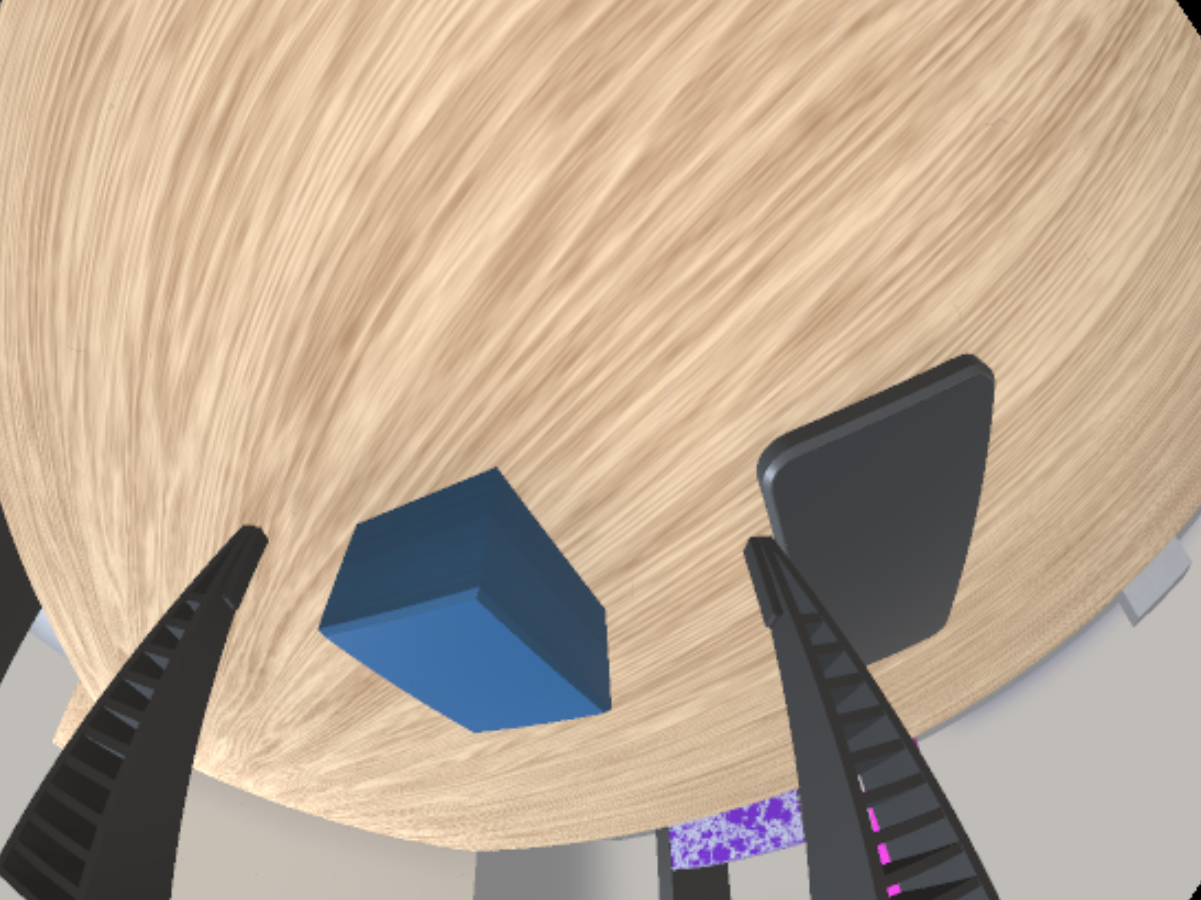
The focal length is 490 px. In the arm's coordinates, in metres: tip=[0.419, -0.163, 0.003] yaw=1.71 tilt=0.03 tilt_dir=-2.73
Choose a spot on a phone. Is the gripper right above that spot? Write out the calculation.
Phone: at (885, 502)
Going straight down, the gripper lands at: (504, 464)
Error right in the picture ≈ 0.098 m
Error up in the picture ≈ -0.004 m
Picture right, in the arm's axes = (cos(yaw), sin(yaw)) = (cos(1.71), sin(1.71)) = (-0.139, 0.990)
Picture up, in the arm's axes = (-sin(yaw), cos(yaw)) = (-0.990, -0.139)
Move = error right × picture right + error up × picture up = 0.098 × (-0.139, 0.990) + (-0.004) × (-0.990, -0.139) = (-0.010, 0.098) m
Target = tip + move = (0.419, -0.163) + (-0.010, 0.098) = (0.409, -0.065) m
Distance to move = √((-0.010)² + 0.098²) = 0.099 m
Lined up (within 0.02 m)? 0.099 ≥ 0.02, so no
